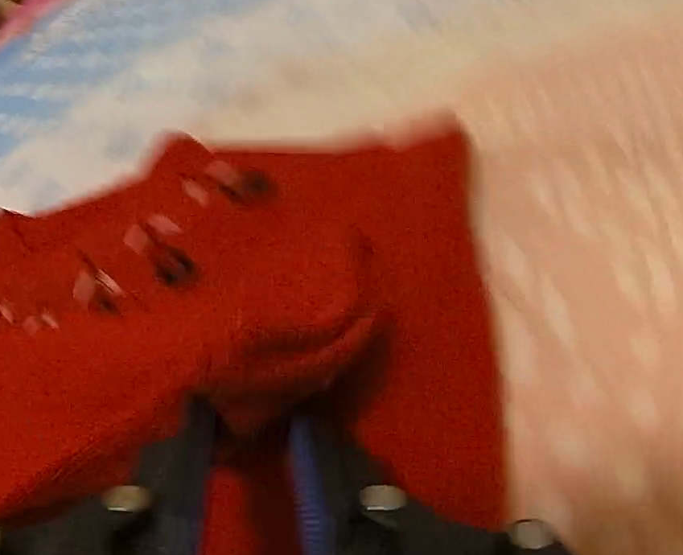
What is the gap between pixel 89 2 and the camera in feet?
2.36

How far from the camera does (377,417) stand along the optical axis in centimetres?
12.8

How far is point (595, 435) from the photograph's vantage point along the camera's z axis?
4.68 inches

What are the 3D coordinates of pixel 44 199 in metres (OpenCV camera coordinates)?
(-0.191, -0.052, 0.280)

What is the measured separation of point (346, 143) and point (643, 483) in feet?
0.58

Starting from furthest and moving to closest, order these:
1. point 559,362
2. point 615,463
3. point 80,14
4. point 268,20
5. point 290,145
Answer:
1. point 80,14
2. point 268,20
3. point 290,145
4. point 559,362
5. point 615,463

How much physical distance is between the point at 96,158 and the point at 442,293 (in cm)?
24.7

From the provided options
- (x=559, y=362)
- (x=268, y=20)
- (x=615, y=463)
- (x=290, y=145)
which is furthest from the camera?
(x=268, y=20)

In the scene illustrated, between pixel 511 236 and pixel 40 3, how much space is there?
55.46 inches

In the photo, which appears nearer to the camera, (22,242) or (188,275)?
(188,275)

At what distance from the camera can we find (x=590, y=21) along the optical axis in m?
0.24

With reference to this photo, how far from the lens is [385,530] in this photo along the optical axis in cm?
7.4

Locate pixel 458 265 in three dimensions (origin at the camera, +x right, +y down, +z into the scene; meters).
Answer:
(0.038, -0.004, 0.157)

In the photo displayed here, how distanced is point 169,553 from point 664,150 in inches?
8.33

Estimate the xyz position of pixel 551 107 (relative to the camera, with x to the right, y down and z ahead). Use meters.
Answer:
(0.096, -0.074, 0.198)

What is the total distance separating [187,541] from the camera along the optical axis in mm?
69

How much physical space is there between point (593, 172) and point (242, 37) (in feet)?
0.90

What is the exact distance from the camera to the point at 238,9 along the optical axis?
1.265 feet

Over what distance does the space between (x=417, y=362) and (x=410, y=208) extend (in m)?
0.06

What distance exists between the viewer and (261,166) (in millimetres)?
221

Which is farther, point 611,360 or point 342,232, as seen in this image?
point 342,232

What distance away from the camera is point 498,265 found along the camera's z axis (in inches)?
6.37
